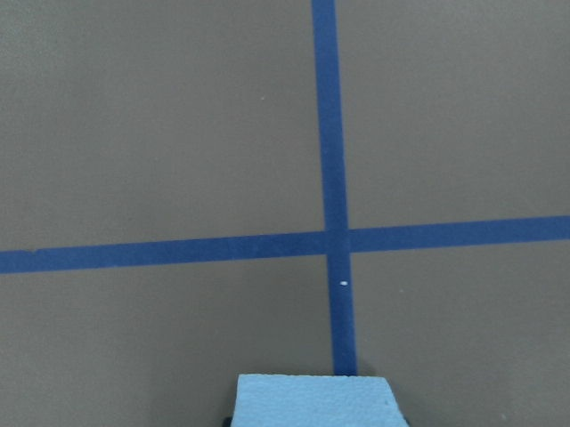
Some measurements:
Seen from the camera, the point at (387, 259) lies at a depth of 0.19m.
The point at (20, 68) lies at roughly 0.20m from the camera.
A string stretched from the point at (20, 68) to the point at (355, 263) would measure 0.18m.
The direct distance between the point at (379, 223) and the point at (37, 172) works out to 0.16m.
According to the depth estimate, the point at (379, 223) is 0.19m from the camera.
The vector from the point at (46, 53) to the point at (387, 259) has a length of 0.18m.
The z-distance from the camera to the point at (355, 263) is 0.19m.
